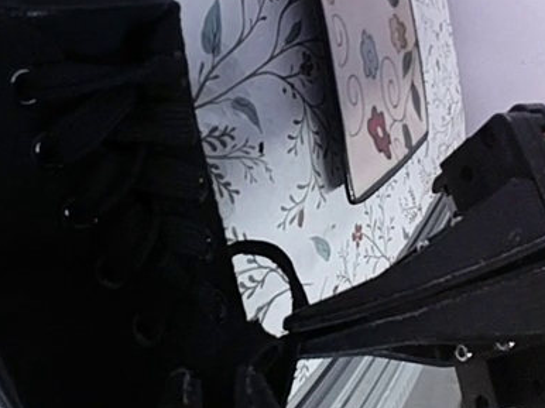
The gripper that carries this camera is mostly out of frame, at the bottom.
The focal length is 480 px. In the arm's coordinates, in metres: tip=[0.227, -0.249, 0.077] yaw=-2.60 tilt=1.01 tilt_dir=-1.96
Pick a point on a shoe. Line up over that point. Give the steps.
Shoe: at (62, 223)
Going straight down, the gripper lands at: (138, 364)
Gap right in the picture ≈ -0.014 m
Gap up in the picture ≈ 0.035 m
Picture right, in the arm's axes = (cos(yaw), sin(yaw)) = (cos(-2.60), sin(-2.60)) = (-0.857, -0.516)
Picture up, in the arm's axes = (-sin(yaw), cos(yaw)) = (0.516, -0.857)
Move = gap right × picture right + gap up × picture up = -0.014 × (-0.857, -0.516) + 0.035 × (0.516, -0.857) = (0.030, -0.023) m
New position = tip + move = (0.227, -0.249) + (0.030, -0.023) = (0.257, -0.272) m
Distance to move = √(0.030² + (-0.023)²) = 0.038 m
Already lined up (within 0.02 m)? 0.038 ≥ 0.02, so no
